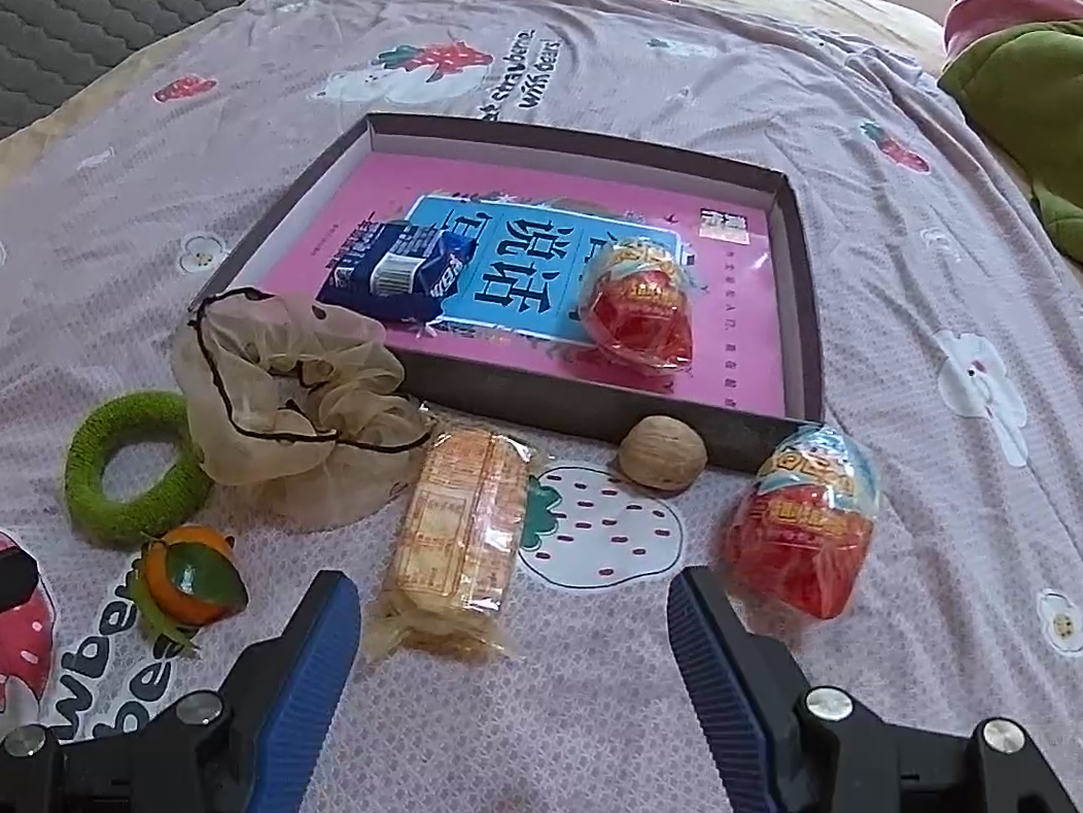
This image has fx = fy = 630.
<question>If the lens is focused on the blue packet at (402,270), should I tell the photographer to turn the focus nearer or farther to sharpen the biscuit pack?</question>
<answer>nearer</answer>
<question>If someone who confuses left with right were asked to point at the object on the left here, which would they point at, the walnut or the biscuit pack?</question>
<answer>the walnut</answer>
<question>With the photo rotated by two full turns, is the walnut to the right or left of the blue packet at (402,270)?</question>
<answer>right</answer>
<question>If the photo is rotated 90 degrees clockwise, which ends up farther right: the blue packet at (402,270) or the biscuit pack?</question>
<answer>the blue packet</answer>
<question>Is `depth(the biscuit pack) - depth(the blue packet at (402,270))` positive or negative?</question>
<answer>negative</answer>
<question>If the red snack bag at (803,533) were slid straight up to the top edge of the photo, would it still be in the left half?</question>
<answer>no</answer>
